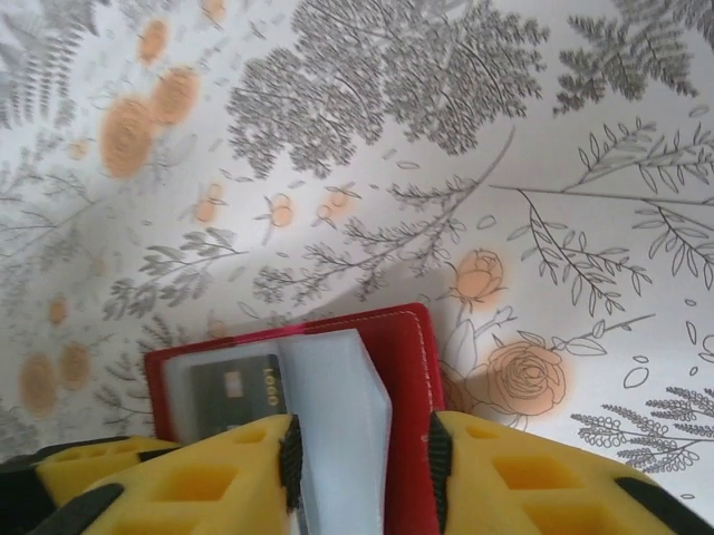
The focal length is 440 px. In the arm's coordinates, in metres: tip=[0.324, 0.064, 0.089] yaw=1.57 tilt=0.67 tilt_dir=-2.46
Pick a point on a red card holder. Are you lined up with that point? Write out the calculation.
Red card holder: pixel (395, 333)
Going straight down, the gripper lands at: (457, 371)
Offset right in the picture ≈ -0.019 m
Offset up in the picture ≈ 0.015 m
Picture right, in the arm's axes = (cos(yaw), sin(yaw)) = (cos(1.57), sin(1.57)) = (0.001, 1.000)
Picture up, in the arm's axes = (-sin(yaw), cos(yaw)) = (-1.000, 0.001)
Move = offset right · picture right + offset up · picture up = -0.019 · (0.001, 1.000) + 0.015 · (-1.000, 0.001) = (-0.015, -0.019) m
Target = tip + move = (0.324, 0.064) + (-0.015, -0.019) = (0.309, 0.045) m
Distance to move = √((-0.015)² + (-0.019)²) = 0.024 m
Lined up (within 0.02 m)? 0.024 ≥ 0.02, so no
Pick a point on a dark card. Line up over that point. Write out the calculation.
Dark card: pixel (237, 392)
Going straight down, the gripper lands at: (457, 371)
Offset right in the picture ≈ -0.091 m
Offset up in the picture ≈ -0.011 m
Picture right, in the arm's axes = (cos(yaw), sin(yaw)) = (cos(1.57), sin(1.57)) = (0.001, 1.000)
Picture up, in the arm's axes = (-sin(yaw), cos(yaw)) = (-1.000, 0.001)
Move = offset right · picture right + offset up · picture up = -0.091 · (0.001, 1.000) + (-0.011) · (-1.000, 0.001) = (0.011, -0.091) m
Target = tip + move = (0.324, 0.064) + (0.011, -0.091) = (0.335, -0.027) m
Distance to move = √(0.011² + (-0.091)²) = 0.092 m
Lined up before moving (within 0.02 m)? 0.092 ≥ 0.02, so no
